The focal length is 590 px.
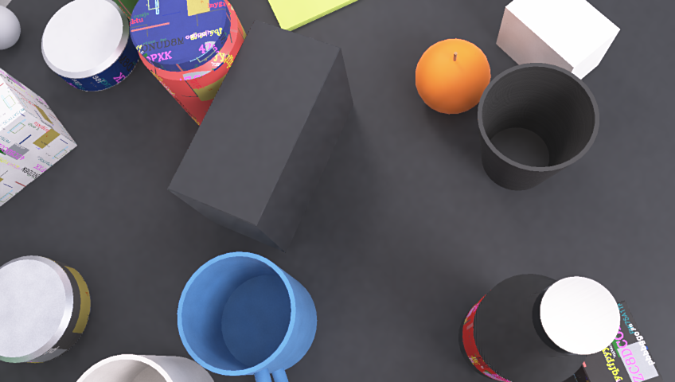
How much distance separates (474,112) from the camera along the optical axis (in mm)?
506

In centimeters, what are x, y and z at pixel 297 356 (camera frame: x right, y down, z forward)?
(-3.0, 12.4, 44.1)

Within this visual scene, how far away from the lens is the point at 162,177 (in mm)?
524

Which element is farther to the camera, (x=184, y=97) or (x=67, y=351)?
(x=67, y=351)

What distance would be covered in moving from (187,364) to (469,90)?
1.000 feet

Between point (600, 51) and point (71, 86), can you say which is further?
point (71, 86)

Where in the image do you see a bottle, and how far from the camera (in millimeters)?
(537, 328), 242 millimeters

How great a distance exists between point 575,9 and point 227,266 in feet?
1.087

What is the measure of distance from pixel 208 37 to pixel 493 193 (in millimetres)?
256

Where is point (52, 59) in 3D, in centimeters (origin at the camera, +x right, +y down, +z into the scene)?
(-25.8, -11.9, 53.2)

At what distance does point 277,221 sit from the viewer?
43.7 cm

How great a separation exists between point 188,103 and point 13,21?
0.768ft

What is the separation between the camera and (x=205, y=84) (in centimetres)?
43.6

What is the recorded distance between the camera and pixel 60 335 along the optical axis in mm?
461

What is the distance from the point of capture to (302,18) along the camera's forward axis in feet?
1.794

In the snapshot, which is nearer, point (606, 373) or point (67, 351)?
point (606, 373)

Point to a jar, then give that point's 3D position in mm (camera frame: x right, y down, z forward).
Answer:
(187, 47), at (-104, -100, 408)

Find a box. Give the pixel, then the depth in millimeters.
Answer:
(555, 33), 454 millimeters

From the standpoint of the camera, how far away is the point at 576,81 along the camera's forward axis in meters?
0.411

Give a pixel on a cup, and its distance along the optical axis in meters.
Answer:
(534, 124), 0.481 meters

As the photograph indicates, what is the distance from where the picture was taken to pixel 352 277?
1.569 feet
